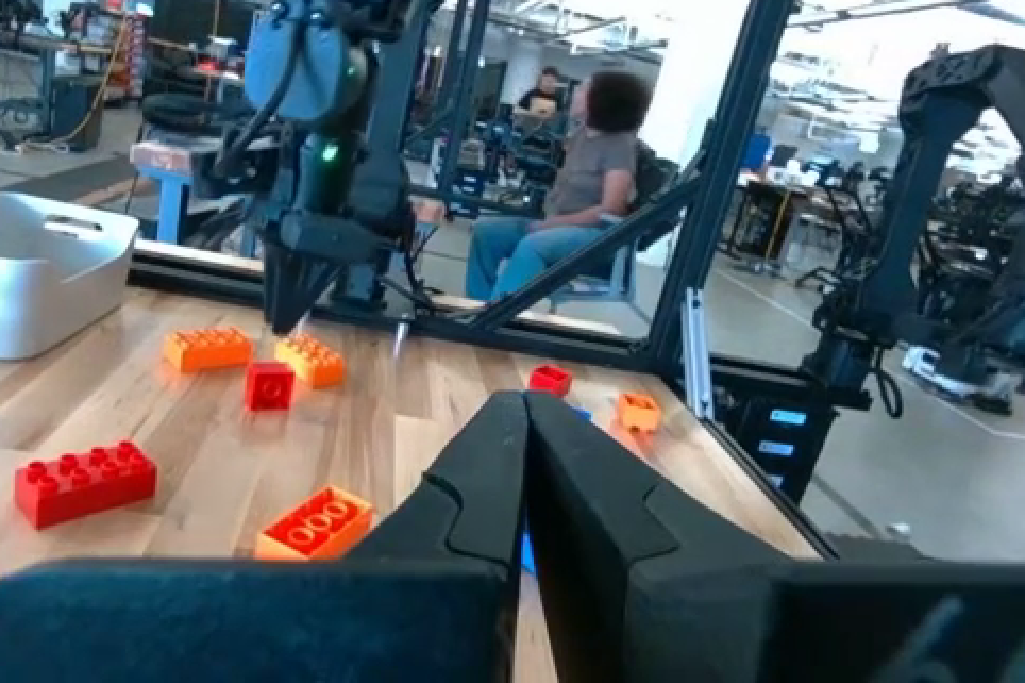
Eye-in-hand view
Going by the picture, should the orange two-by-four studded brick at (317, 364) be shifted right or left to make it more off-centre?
Left
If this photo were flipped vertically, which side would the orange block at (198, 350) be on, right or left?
Left
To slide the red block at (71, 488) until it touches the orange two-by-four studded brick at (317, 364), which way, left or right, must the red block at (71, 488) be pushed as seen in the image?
Right
